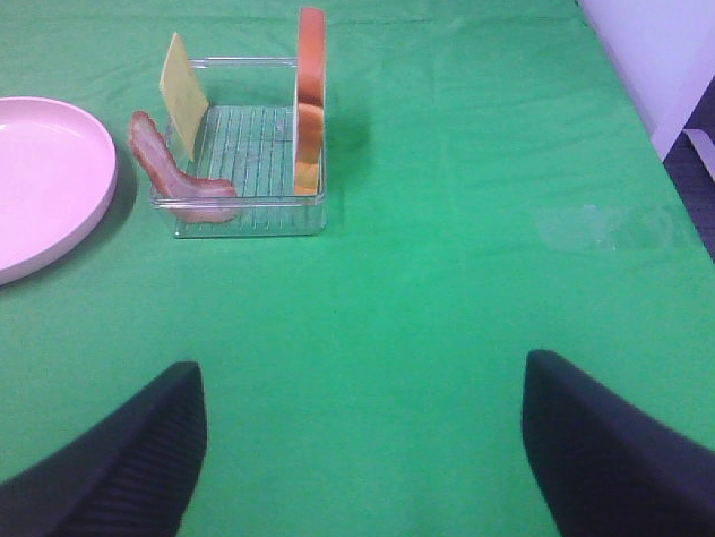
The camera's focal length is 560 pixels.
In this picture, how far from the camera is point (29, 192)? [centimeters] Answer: 46.7
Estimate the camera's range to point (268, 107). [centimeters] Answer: 56.1
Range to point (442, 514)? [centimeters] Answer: 33.2
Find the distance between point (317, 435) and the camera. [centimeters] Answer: 35.7
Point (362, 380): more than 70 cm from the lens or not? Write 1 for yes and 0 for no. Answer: 0
